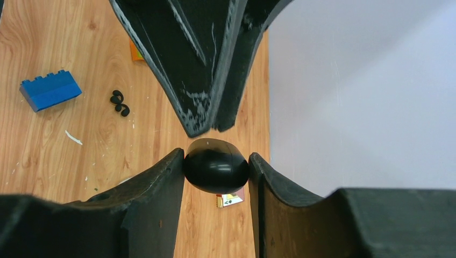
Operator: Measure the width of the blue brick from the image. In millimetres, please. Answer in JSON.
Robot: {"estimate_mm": 42}
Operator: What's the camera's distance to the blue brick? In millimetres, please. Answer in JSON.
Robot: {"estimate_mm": 334}
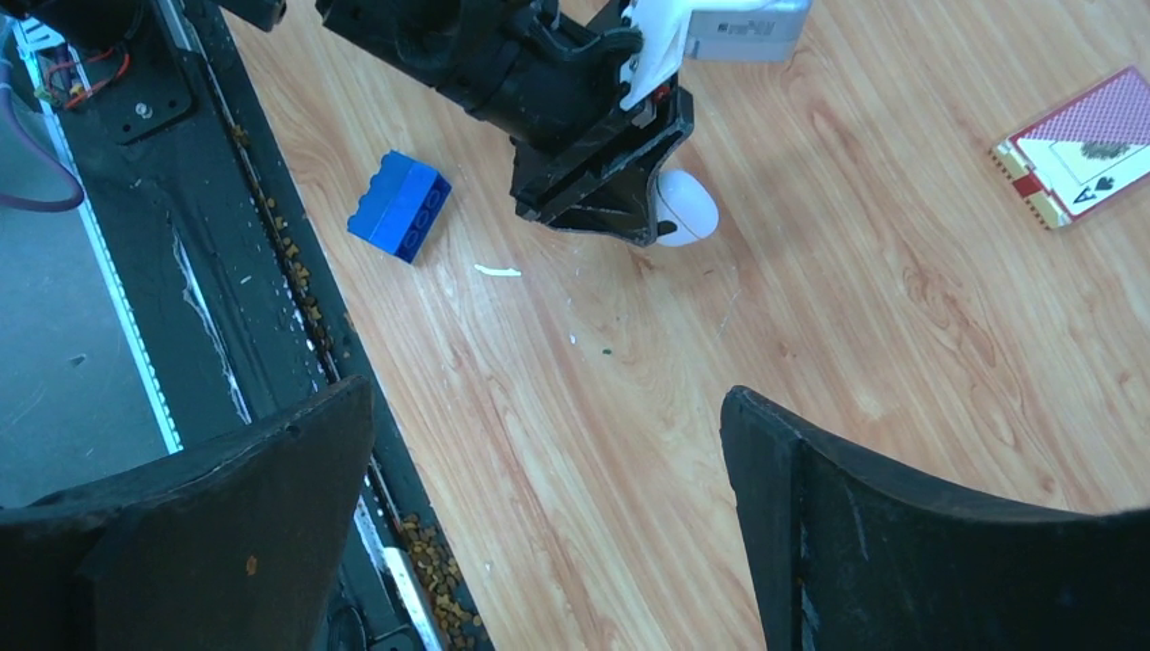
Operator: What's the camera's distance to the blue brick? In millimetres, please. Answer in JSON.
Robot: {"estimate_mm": 389}
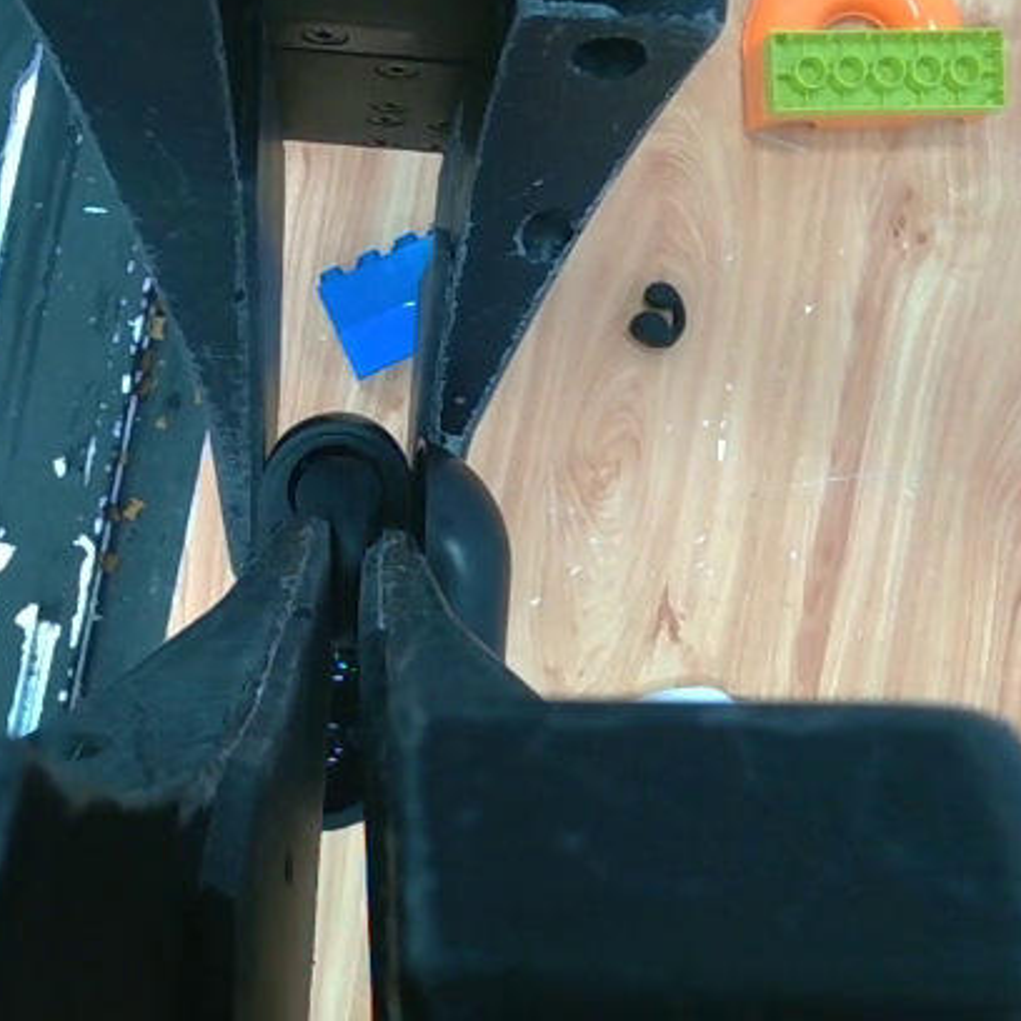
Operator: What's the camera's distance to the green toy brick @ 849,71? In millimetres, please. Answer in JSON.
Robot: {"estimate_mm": 425}
